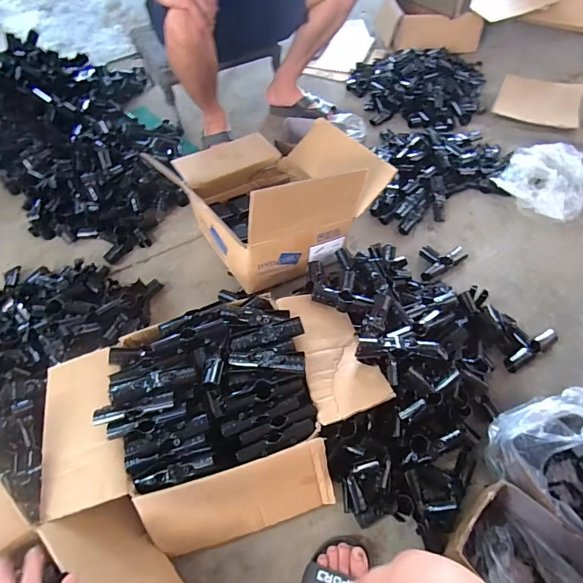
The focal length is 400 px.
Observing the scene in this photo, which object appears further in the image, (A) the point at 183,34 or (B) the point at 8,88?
(B) the point at 8,88

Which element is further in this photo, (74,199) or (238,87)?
(238,87)

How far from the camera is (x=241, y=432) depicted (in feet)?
2.091

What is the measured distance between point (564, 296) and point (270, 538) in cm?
84.0

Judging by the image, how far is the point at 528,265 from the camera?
1.007 meters

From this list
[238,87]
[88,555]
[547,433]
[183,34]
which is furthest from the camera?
[238,87]

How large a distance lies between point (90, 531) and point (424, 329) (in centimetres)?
64.1

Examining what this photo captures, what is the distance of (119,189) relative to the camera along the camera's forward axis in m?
1.113

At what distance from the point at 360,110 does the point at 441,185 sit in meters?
0.509

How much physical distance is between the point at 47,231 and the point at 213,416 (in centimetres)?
81.5

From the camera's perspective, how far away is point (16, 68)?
1.260 metres

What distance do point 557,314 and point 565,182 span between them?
1.453ft

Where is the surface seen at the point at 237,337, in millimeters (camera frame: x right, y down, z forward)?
(-99, 84, 721)

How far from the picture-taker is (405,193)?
1.119 metres

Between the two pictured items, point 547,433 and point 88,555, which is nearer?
point 88,555

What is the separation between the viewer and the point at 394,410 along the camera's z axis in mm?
716

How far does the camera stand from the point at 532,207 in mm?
1128

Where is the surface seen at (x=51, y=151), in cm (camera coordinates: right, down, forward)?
(-75.8, -44.3, 125.3)

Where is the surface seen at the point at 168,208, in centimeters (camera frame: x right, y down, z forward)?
(-35.5, -23.9, 114.6)

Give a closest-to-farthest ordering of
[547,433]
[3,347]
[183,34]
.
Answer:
[547,433] → [3,347] → [183,34]

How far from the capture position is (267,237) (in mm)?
822

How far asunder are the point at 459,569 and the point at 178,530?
47.5 centimetres

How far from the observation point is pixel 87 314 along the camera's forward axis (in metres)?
0.872
